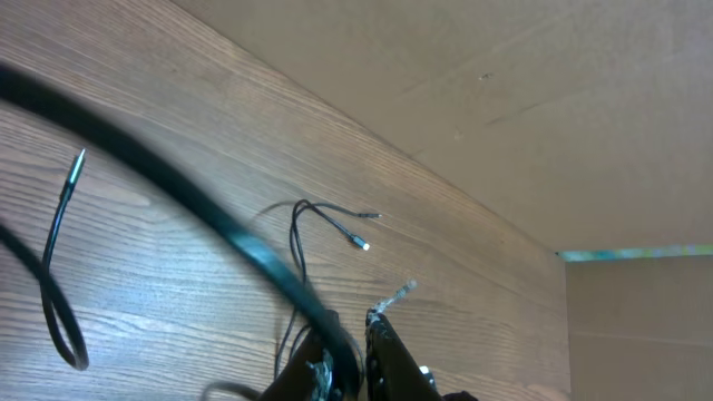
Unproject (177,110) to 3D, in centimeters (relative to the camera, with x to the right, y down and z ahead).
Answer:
(-22.1, -11.1, 44.2)

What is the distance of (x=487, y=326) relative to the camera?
785 millimetres

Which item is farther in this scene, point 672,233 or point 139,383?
point 672,233

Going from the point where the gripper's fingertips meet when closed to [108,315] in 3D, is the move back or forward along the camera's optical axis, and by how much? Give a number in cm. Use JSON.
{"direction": "forward", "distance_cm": 26.5}

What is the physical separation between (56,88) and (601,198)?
0.914 metres

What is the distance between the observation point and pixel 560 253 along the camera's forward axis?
1.085 m

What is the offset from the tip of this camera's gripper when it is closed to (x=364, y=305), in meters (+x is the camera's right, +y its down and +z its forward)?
(0.012, 0.132, 0.481)

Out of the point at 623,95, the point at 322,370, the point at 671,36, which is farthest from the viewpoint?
the point at 623,95

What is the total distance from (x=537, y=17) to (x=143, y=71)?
46.2 cm

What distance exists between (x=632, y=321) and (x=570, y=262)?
0.220 m

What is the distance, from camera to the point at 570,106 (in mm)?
527

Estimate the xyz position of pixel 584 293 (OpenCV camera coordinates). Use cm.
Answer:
(67.4, 27.4, 106.8)

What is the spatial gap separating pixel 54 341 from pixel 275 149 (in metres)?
0.323

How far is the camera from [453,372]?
686mm

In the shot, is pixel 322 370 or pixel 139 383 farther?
pixel 139 383

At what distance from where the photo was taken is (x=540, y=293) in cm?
98.1

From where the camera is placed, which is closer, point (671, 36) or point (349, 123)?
point (671, 36)

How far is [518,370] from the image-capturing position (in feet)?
2.746

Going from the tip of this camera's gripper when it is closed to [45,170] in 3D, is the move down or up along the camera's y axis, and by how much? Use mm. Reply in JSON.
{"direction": "up", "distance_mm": 63}

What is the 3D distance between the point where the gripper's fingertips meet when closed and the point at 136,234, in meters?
0.378

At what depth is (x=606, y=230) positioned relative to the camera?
2.910 ft

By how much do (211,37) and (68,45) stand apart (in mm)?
163

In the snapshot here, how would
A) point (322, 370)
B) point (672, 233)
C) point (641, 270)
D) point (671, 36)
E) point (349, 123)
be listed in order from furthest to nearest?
point (641, 270) → point (672, 233) → point (349, 123) → point (671, 36) → point (322, 370)

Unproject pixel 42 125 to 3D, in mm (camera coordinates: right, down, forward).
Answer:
(-311, -75, 354)

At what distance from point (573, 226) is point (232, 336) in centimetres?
83.5

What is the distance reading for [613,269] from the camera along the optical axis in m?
1.040

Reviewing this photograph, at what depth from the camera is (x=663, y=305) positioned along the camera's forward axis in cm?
93.1
